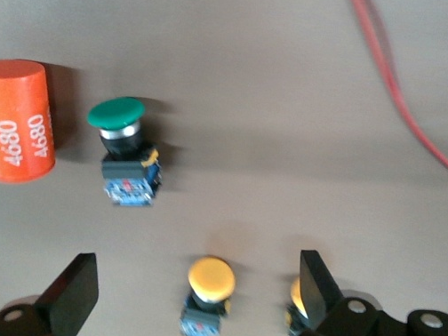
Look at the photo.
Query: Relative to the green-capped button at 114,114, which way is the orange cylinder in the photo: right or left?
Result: left
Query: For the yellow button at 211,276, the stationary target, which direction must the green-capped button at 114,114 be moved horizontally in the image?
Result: right
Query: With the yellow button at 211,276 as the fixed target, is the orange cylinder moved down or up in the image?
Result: down
